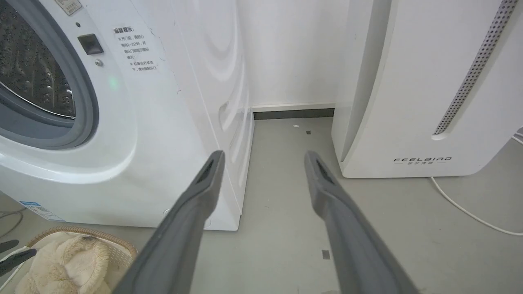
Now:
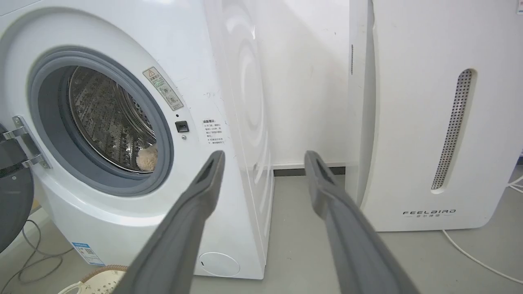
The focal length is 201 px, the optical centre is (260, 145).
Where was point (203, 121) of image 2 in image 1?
[115, 31]
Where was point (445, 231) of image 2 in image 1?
[433, 178]
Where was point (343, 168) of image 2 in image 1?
[331, 110]
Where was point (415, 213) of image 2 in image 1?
[407, 160]
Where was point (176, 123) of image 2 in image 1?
[80, 38]
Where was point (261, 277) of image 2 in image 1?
[236, 228]
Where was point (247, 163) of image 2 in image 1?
[206, 103]
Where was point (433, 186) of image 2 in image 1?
[435, 132]
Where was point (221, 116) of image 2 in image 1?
[142, 20]
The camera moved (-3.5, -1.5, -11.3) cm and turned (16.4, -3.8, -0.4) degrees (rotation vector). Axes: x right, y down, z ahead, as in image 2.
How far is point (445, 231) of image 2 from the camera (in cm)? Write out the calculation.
Match in image 1: (433, 178)
Lens distortion: too large to triangulate
Depth ≈ 60.1 cm
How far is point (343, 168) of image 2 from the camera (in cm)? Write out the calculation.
Match in image 1: (331, 110)
Lens distortion: small
Corrected for the turn = (331, 110) rotated by (-16.4, 3.8, 0.4) degrees = (346, 168)
Parallax in x = 346 - 343 = 3 px, too small to triangulate
Depth ≈ 92.0 cm
